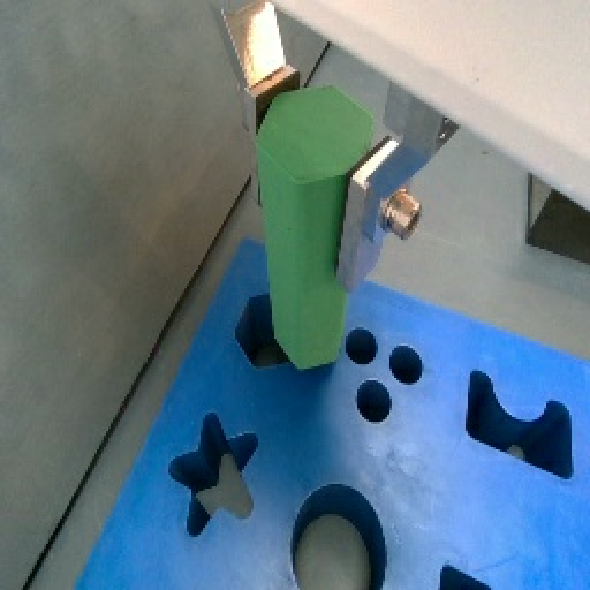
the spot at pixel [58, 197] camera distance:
24 centimetres.
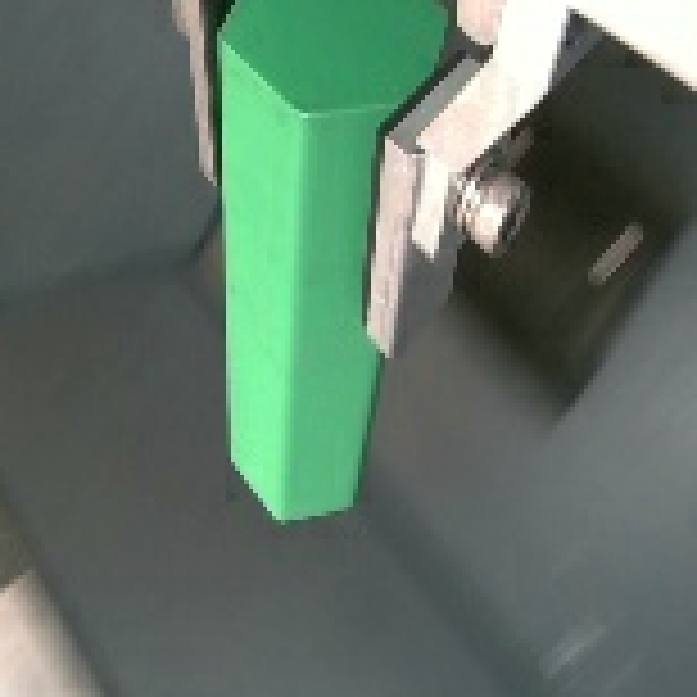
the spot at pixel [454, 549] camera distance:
48 centimetres.
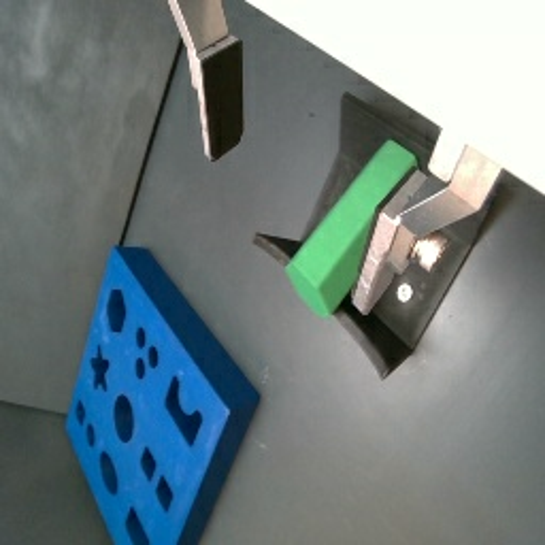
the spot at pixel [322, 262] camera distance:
21 centimetres.
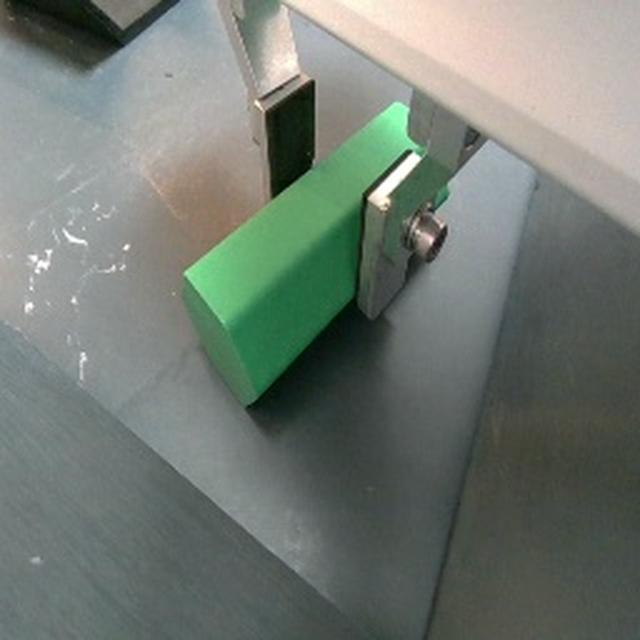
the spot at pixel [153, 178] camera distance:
19 centimetres.
